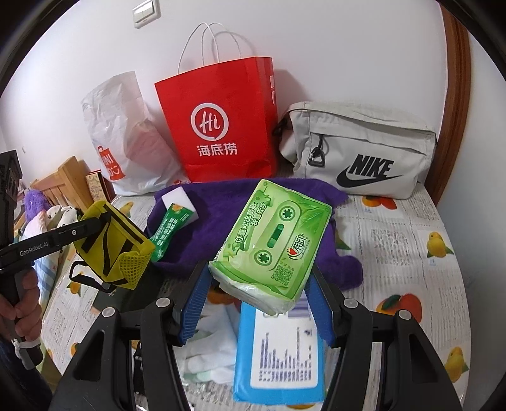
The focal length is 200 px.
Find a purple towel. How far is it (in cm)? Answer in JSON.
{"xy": [220, 201], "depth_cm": 40.6}
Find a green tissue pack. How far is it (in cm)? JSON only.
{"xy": [262, 264], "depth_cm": 10.6}
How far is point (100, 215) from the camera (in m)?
0.171
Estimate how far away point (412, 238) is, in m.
0.281
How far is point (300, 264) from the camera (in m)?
0.105
